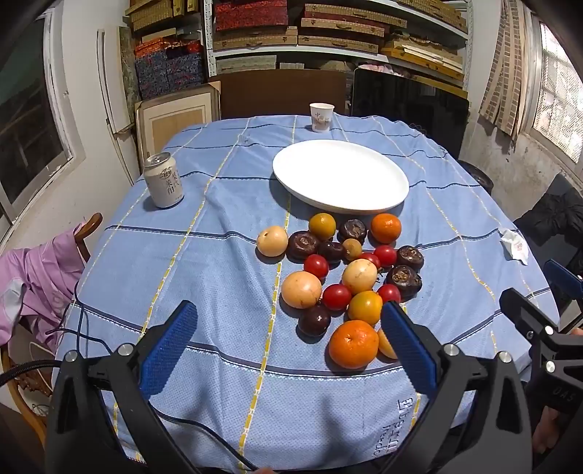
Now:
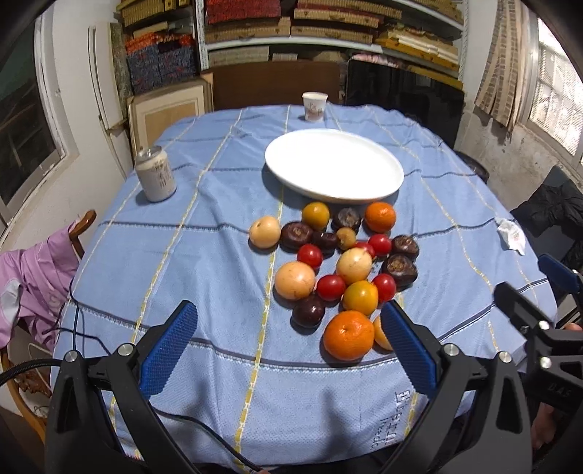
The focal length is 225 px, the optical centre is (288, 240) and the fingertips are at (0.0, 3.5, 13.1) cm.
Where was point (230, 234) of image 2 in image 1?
[238, 243]
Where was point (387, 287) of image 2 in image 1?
[392, 297]
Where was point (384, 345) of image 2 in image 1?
[388, 354]
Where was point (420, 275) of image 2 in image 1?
[424, 285]
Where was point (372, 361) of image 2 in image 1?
[376, 369]
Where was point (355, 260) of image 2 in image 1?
[361, 271]
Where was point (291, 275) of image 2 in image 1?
[298, 285]
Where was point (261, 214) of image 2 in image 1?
[268, 223]
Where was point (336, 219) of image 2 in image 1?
[342, 230]
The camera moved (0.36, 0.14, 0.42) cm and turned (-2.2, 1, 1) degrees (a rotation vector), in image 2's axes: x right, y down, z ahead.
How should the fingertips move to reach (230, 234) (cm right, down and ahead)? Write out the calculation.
Match in image 1: (238, 243)
Lens distortion: small
With the camera's turn undone = (238, 243) rotated by (2.2, -1, -1) degrees = (234, 235)
Shift in x = 234 - 230 = 4 px, too small to triangulate
Depth ~ 29.3 cm
Right of the camera ~ -7.7 cm
Down from the camera ~ -0.7 cm
Offset = (right, down, depth) - fingertips = (-7.7, -0.7, 29.3) - (0.0, 3.5, 13.1) = (-7.7, -4.2, 16.2) cm
Between the fingers? no
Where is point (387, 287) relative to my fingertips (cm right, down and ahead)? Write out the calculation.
Match in image 1: (392, 297)
Lens distortion: too large to triangulate
Depth ~ 22.1 cm
Right of the camera ~ 10.7 cm
Down from the camera ~ 5.0 cm
Offset = (right, down, depth) - fingertips = (10.7, 5.0, 22.1) - (0.0, 3.5, 13.1) = (10.7, 1.5, 9.0) cm
Between the fingers? no
